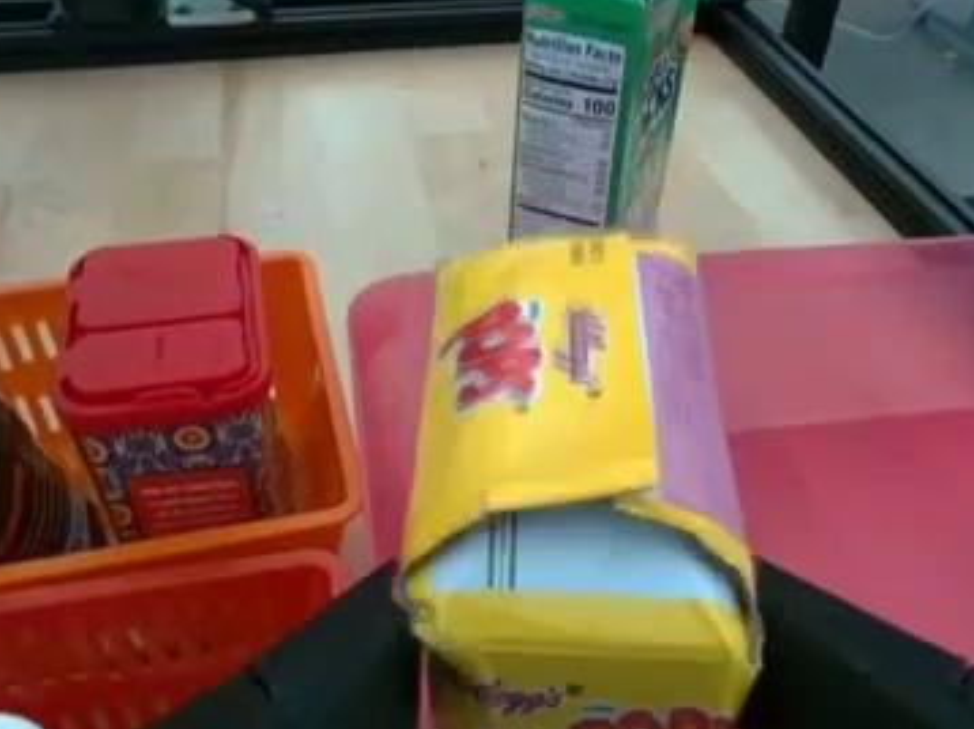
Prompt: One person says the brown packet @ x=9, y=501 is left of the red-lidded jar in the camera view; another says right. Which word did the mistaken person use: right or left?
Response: Right

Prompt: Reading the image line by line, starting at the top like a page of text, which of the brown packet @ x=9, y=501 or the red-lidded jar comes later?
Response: The brown packet

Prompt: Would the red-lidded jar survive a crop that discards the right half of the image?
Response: Yes

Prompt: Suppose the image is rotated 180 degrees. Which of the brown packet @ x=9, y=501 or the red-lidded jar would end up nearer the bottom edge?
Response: The red-lidded jar

